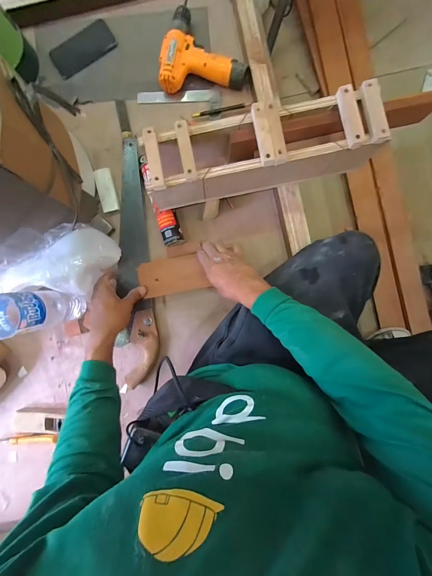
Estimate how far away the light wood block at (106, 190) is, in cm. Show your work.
Opposite edges: (100, 168), (112, 212)
Actual size ~ 11.0 cm
Size in the image = sqrt((112 - 100)**2 + (212 - 168)**2) = 46 px
Focal length ~ 260 px
Depth = focal length * actual size / size in the image = 260 * 11.0 / 46 = 62.2 cm
